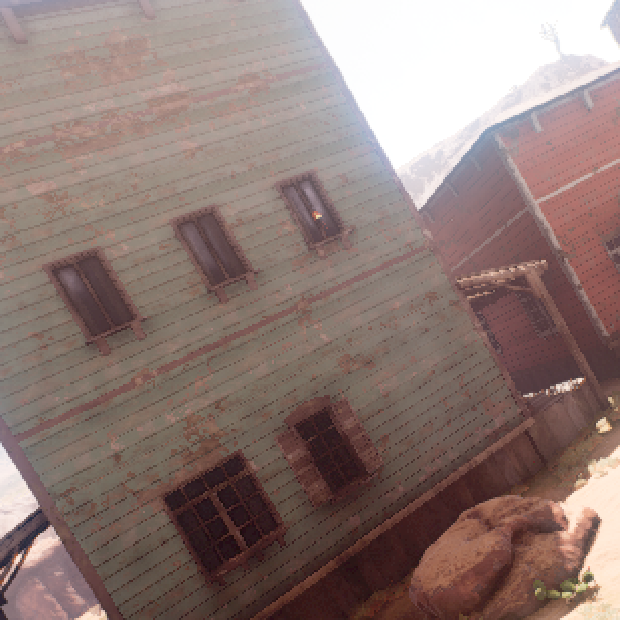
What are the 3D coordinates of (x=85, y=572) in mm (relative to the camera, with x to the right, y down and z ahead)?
(-3090, 3736, 9386)

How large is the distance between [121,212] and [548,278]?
10.6 metres

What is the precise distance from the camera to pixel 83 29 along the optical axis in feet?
39.4

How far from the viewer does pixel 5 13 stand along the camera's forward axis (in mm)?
11513

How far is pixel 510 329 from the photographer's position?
1941 cm

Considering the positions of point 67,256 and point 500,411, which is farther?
point 500,411

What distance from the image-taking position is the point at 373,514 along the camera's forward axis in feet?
35.4

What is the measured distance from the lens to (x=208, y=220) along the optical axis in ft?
38.6

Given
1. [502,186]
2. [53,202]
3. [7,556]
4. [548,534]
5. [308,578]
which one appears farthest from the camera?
[502,186]

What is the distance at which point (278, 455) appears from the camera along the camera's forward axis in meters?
10.7

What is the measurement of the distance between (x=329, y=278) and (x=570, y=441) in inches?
233

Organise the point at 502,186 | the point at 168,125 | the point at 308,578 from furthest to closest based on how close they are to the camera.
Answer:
1. the point at 502,186
2. the point at 168,125
3. the point at 308,578

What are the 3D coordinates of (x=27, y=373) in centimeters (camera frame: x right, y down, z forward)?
(-396, 98, 1007)

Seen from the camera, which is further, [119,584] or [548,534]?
[119,584]

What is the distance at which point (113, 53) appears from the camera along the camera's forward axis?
1204 cm

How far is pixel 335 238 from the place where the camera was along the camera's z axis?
12093mm

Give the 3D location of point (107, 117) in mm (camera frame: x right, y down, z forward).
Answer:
(-3148, -3034, 11648)

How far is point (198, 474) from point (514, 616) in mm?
5386

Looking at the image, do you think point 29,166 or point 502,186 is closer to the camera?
point 29,166

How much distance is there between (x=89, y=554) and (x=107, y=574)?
1.26 feet

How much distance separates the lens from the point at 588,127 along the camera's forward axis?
16533 millimetres

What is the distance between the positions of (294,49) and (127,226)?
492 centimetres

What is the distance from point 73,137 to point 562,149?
37.2ft
